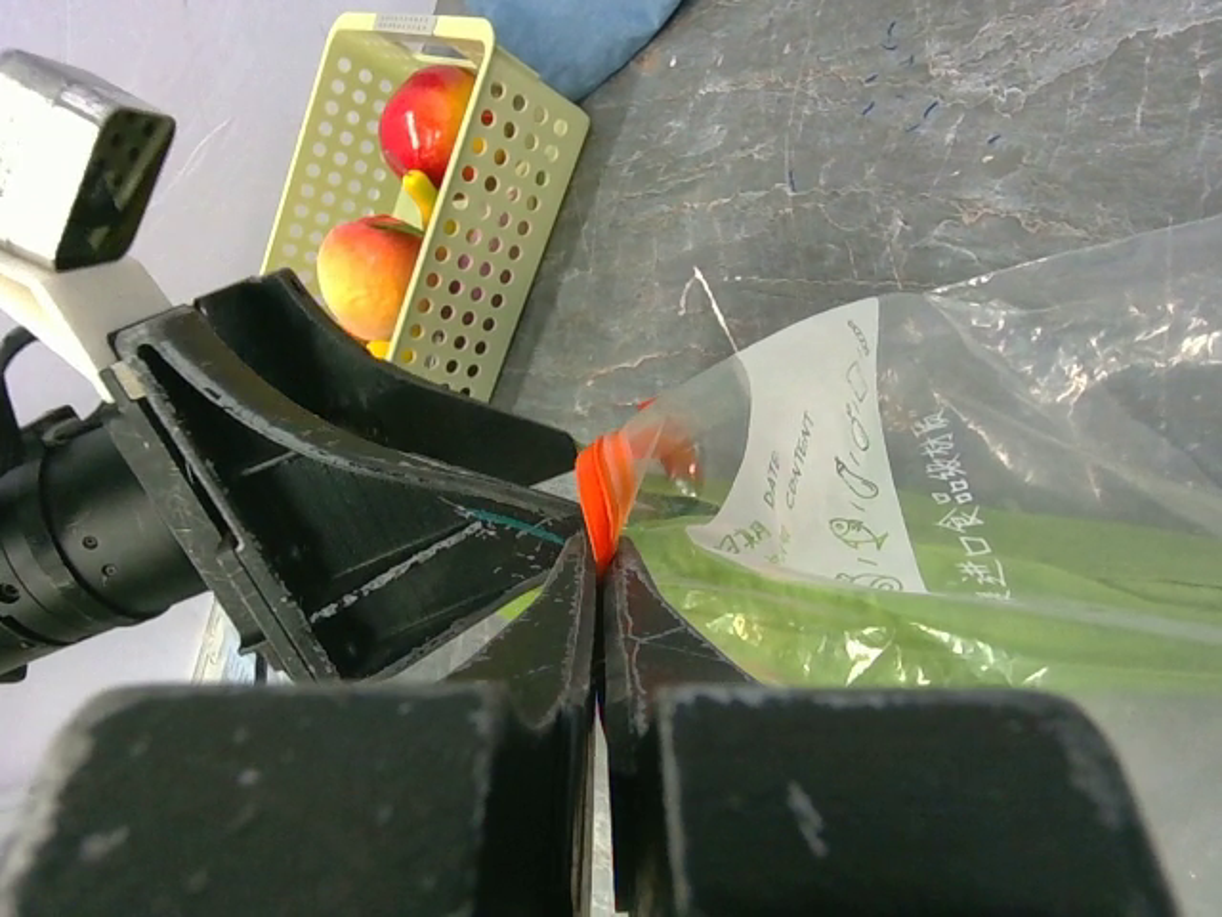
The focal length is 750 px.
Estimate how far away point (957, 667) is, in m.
0.262
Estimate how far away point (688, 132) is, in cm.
38.9
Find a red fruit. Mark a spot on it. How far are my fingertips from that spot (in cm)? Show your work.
Where the fingertips would meet: at (601, 545), depth ≈ 14.9 cm
Red fruit: at (422, 119), depth ≈ 43.4 cm
Ahead = object depth − fingertip depth = 43.4 − 14.9 = 28.5 cm
Right of the fingertips ≈ -10.8 cm
Down from the fingertips ≈ -21.7 cm
Straight-line distance = √(ahead² + right² + down²) = √(28.5² + (-10.8)² + (-21.7)²) = 37.4 cm
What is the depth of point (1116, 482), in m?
0.250
